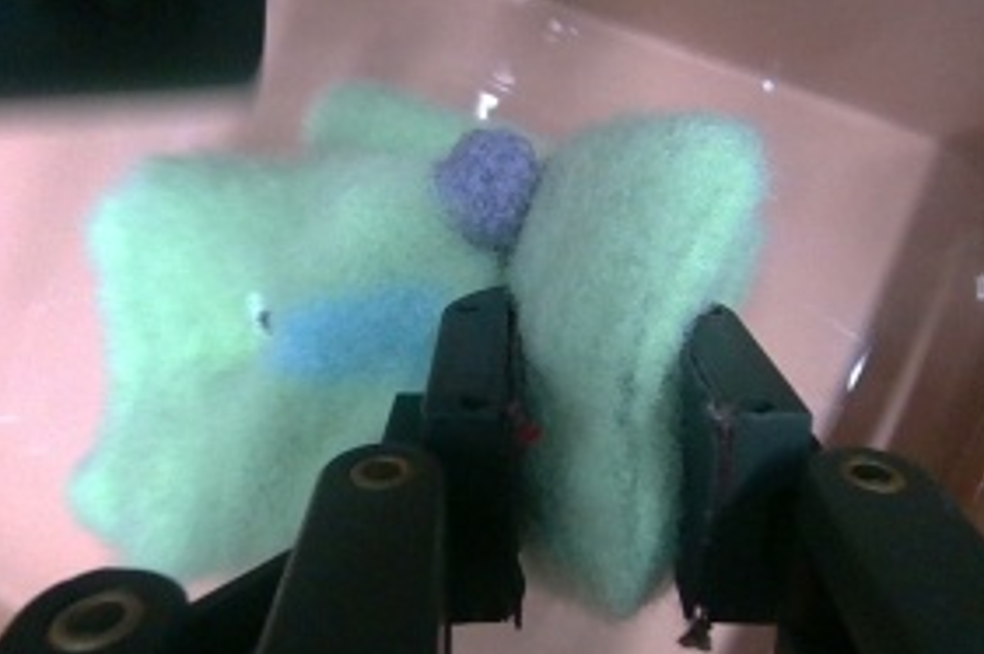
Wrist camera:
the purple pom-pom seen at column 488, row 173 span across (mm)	12
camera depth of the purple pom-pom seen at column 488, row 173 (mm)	95
